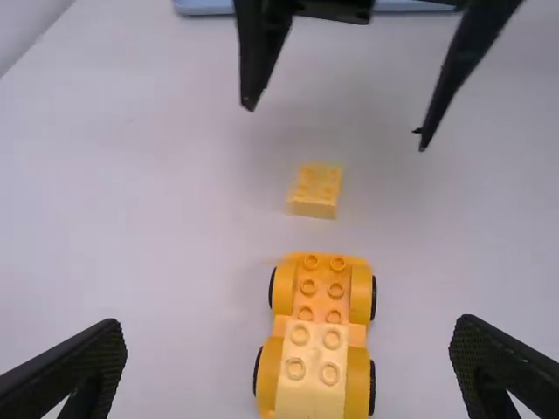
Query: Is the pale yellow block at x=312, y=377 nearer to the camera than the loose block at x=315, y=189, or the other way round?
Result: The pale yellow block
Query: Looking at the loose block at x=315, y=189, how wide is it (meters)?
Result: 0.035 m
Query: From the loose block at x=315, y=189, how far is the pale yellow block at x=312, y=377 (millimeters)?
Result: 130 mm
